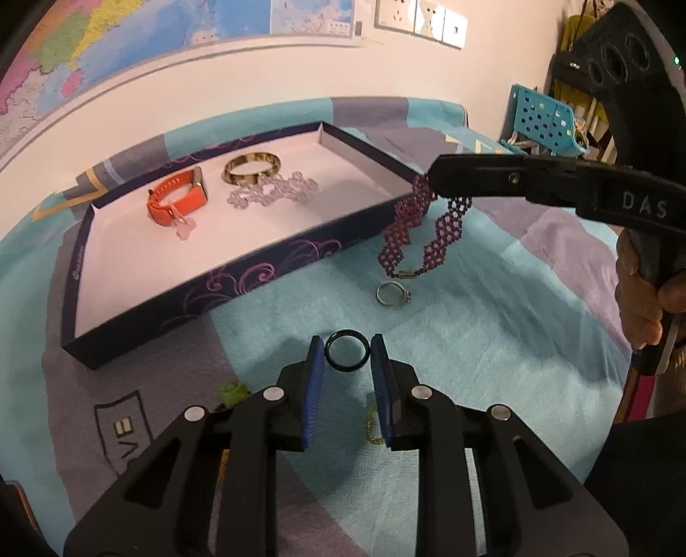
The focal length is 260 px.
Operator: Q: distance between the point at <512, 300> and the dark blue tray @ <266, 274>? In inches, please.
Robot: 6.9 in
Operator: Q: distance between the blue basket @ <542, 124> and the orange watch @ <176, 201>? In inches, please.
Robot: 36.5 in
Operator: Q: distance between the point at <148, 128> and the point at <335, 493>? In inches, please.
Robot: 16.1 in
Operator: Q: distance between the point at <259, 372> and the point at <145, 318>? In inches, please.
Robot: 2.8 in
